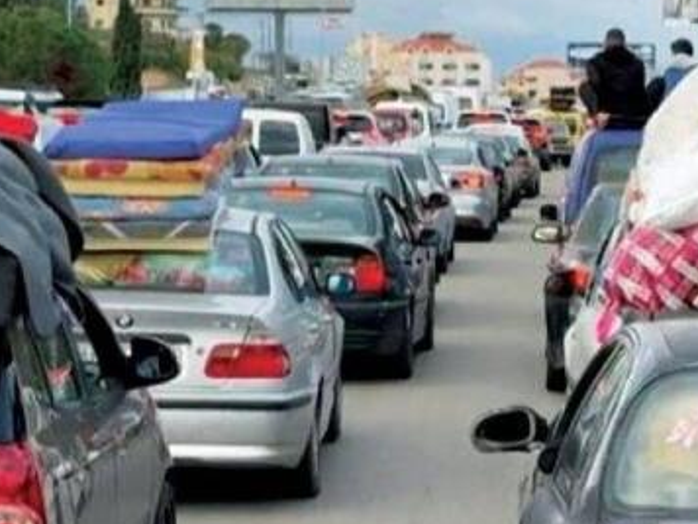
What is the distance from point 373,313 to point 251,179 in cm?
267

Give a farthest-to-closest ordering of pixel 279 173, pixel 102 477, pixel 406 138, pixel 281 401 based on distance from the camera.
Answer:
pixel 406 138 > pixel 279 173 > pixel 281 401 > pixel 102 477

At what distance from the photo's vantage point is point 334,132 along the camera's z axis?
48146 millimetres

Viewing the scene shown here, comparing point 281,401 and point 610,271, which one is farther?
point 281,401

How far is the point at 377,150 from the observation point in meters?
33.9

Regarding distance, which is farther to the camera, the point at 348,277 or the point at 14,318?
the point at 348,277

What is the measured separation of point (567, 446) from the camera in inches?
305

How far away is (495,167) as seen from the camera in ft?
156

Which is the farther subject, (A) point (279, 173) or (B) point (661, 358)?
(A) point (279, 173)

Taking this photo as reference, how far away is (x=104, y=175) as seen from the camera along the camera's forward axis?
51.3 ft

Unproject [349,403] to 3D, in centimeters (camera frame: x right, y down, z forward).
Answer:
(1, 98, 1887)

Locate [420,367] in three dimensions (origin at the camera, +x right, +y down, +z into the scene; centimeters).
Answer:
(56, 83, 2145)

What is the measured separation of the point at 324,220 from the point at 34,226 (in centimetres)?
1198

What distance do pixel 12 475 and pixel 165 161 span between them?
8.43 meters

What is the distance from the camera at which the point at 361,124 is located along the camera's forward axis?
5053cm

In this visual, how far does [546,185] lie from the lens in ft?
231

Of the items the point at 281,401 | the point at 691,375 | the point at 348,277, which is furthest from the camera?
the point at 348,277

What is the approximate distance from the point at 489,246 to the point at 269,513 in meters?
27.8

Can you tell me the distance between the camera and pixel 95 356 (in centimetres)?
970

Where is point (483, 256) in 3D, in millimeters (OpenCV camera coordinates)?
(1886, -82, 38401)

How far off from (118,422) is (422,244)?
12705 millimetres

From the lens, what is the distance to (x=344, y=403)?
61.6 feet

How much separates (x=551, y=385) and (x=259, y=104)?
74.0 ft
